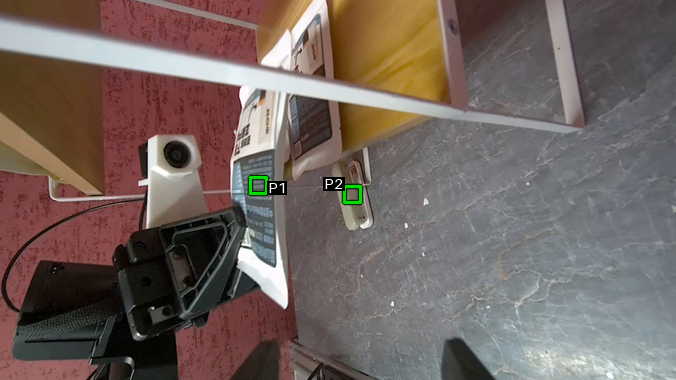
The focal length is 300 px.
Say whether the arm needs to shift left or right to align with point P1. left
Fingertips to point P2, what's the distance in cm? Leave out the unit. 37.1
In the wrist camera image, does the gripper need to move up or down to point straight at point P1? up
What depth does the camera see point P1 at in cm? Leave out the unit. 15.8
